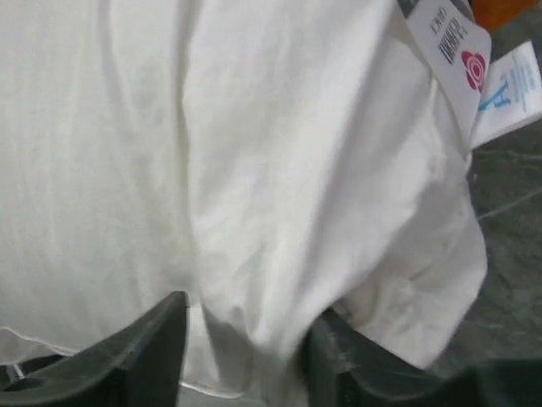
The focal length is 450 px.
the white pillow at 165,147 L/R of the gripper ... left
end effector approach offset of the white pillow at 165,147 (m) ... 0.037
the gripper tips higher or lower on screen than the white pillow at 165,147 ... lower
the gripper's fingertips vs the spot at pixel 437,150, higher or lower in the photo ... lower
